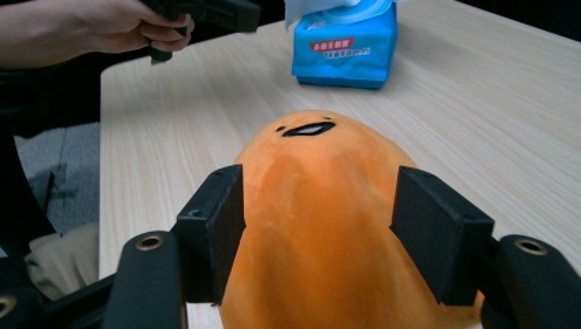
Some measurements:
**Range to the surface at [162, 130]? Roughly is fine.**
33 cm

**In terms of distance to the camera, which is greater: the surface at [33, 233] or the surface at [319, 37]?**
The surface at [33, 233]

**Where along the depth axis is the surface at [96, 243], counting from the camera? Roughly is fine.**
33 cm

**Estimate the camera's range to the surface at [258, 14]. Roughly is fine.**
24 cm

